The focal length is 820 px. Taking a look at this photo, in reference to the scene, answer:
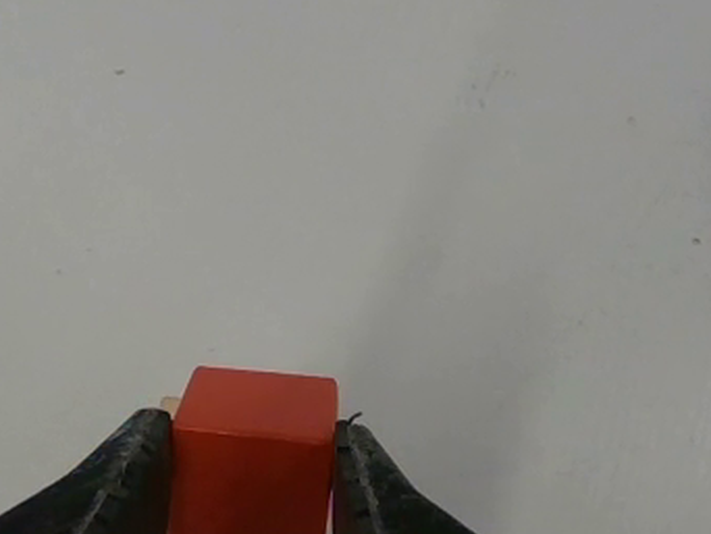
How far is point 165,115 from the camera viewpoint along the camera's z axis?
38.3 centimetres

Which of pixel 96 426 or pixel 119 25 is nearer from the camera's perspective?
pixel 96 426

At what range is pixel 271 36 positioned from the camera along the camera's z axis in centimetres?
40.6

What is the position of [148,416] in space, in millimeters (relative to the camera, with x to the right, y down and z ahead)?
(-37, 27, 142)

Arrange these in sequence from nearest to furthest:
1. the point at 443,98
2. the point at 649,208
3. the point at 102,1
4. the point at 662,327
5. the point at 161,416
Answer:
the point at 161,416 < the point at 662,327 < the point at 649,208 < the point at 443,98 < the point at 102,1

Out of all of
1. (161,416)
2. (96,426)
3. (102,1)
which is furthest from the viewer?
(102,1)

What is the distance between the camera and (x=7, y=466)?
30.3 centimetres

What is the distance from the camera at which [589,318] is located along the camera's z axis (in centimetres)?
33.9

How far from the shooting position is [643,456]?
1.025 feet

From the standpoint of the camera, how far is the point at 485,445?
0.313 m

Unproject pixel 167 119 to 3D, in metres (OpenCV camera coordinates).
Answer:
(-0.088, -0.068, 0.382)

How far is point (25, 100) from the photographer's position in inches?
15.20

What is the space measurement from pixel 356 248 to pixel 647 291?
0.121m

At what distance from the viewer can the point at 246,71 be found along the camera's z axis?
396 mm

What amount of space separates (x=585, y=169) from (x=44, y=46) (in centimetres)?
26.3

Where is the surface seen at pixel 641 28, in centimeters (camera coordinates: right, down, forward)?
(13.4, -11.2, 41.1)

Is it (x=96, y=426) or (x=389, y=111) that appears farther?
(x=389, y=111)

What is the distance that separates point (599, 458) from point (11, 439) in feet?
0.749

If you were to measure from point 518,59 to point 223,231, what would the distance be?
0.162m

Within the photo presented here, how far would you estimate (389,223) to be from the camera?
35.8cm

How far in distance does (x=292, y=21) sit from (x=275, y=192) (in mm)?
98

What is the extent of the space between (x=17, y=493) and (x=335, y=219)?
0.566 feet

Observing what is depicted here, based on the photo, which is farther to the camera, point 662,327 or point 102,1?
point 102,1
